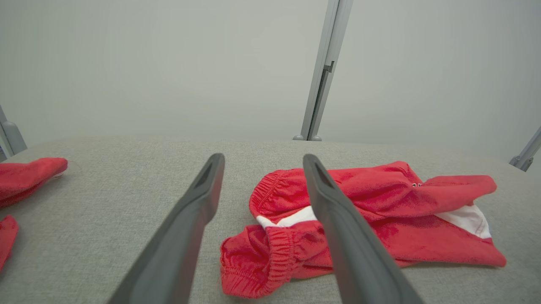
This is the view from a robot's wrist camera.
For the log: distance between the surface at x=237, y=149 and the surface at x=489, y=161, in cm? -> 59.2 cm
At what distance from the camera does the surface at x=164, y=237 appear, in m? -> 0.060 m
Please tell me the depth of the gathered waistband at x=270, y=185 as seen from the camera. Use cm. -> 22.5 cm
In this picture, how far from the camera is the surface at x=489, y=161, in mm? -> 472 mm
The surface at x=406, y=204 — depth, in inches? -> 8.1 in
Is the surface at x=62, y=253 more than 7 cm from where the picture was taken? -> yes
